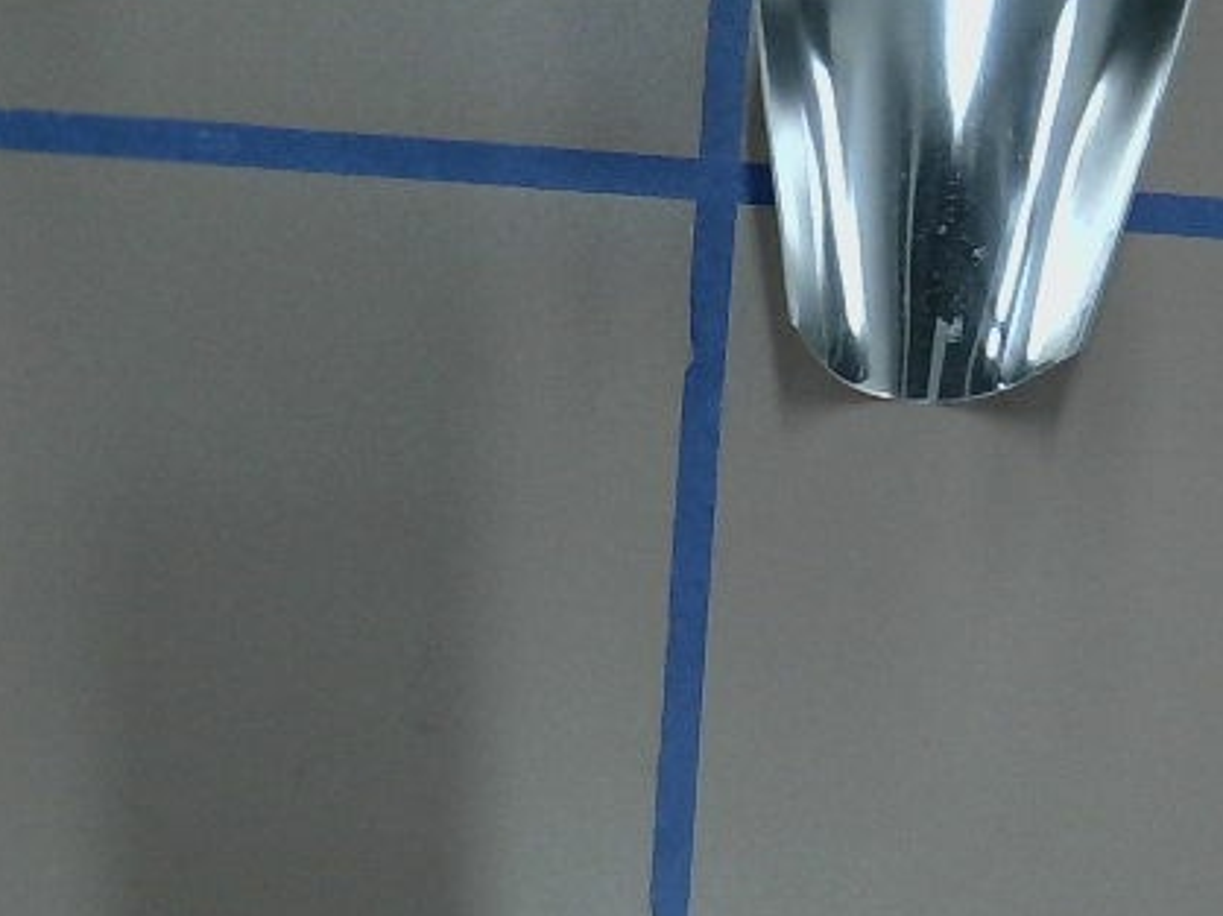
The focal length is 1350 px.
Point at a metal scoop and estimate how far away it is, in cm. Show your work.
Position in the image: (961, 68)
Edge pixels: (773, 158), (1142, 158)
Size in pixels = 1142 - 773 = 369 px
Physical size ≈ 8.2 cm
Distance = focal length * physical size / size in pixels = 1350 * 8.2 / 369 = 30.0 cm
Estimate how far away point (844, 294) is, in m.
0.313
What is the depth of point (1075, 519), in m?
0.336
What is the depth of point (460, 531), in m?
0.330
